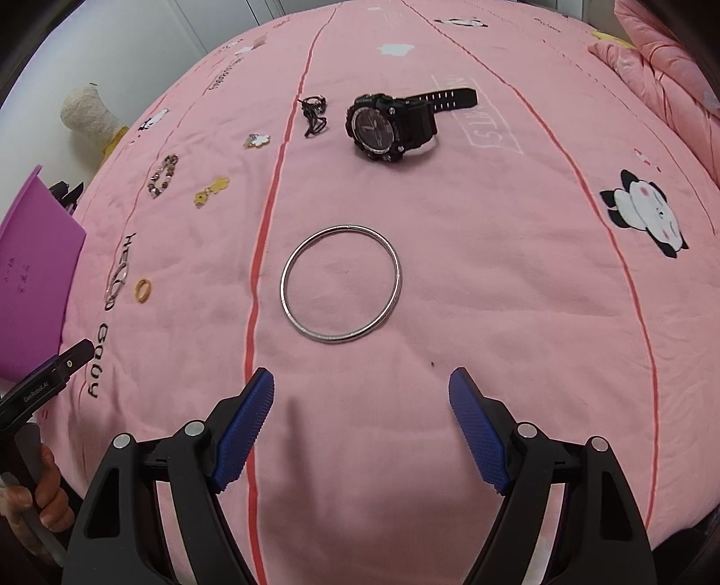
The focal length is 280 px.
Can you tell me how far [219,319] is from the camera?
165 mm

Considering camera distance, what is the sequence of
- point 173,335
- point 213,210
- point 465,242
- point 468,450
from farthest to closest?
point 213,210
point 173,335
point 465,242
point 468,450

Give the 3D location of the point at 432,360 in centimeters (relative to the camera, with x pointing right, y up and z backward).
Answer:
(3.5, -2.6, -13.1)

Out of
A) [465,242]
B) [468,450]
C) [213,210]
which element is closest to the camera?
[468,450]

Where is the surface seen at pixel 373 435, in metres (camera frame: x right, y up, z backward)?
(0.006, -0.062, -0.124)

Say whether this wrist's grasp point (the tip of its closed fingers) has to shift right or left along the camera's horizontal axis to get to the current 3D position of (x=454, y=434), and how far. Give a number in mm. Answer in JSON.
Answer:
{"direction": "right", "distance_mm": 43}

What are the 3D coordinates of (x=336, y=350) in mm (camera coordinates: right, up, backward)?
(-13, -23, -143)

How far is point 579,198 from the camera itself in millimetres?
143

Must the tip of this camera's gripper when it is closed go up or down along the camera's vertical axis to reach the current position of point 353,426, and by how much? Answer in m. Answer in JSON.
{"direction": "down", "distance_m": 0.022}

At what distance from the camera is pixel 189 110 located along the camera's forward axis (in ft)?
1.155

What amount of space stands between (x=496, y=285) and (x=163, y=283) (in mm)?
250

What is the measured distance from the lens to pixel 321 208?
0.180m

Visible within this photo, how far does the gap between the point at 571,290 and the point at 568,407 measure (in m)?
0.066

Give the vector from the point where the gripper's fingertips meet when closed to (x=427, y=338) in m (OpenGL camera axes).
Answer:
(0.032, 0.021, -0.006)

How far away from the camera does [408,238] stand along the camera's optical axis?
0.158m

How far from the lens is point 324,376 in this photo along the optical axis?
0.139m

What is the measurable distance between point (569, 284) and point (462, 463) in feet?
0.378

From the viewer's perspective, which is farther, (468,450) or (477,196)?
(477,196)

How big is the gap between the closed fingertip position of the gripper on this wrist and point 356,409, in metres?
0.015

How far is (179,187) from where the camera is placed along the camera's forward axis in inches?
9.61

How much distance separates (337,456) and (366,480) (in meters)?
0.019

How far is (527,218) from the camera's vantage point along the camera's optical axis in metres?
0.146

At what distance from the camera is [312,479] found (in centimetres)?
12.0

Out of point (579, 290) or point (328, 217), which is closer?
point (579, 290)

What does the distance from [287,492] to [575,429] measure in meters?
0.155

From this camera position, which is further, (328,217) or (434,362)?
(328,217)

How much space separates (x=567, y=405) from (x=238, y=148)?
352mm
